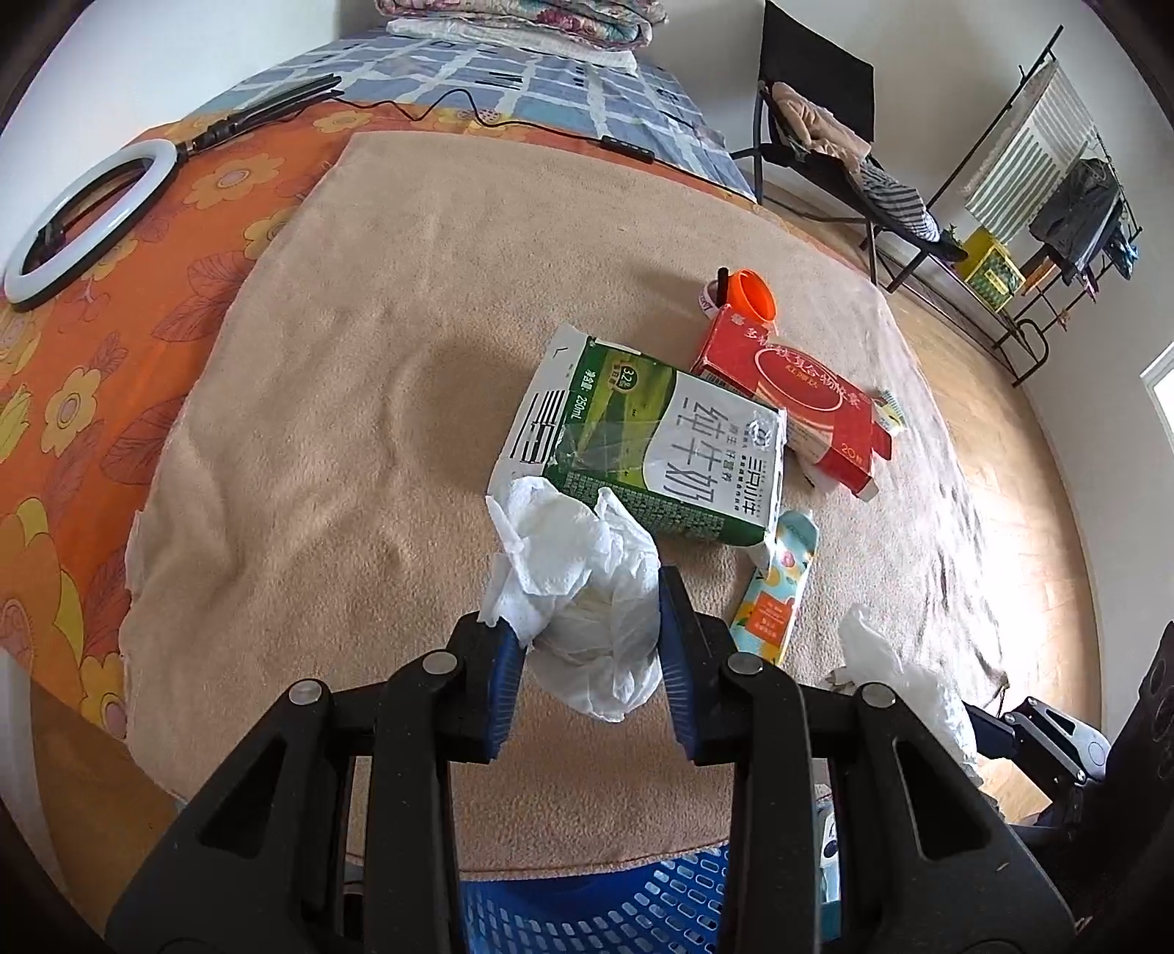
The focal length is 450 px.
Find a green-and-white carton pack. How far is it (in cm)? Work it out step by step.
Location: (690, 455)
Opposite edges: (519, 407), (778, 506)
Size in pixels = √((778 - 519)² + (506 - 407)²) = 277 px
Physical size ≈ 13.3 cm
Distance = focal length · physical size / size in pixels = 450 · 13.3 / 277 = 21.6 cm
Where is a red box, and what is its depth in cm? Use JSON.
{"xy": [833, 428], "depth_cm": 25.7}
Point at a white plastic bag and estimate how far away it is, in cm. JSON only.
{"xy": [572, 581], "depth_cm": 9.8}
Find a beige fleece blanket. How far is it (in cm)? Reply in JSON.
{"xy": [315, 531], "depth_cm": 16.3}
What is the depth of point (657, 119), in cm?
64.4
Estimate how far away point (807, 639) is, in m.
0.220
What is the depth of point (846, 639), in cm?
17.0
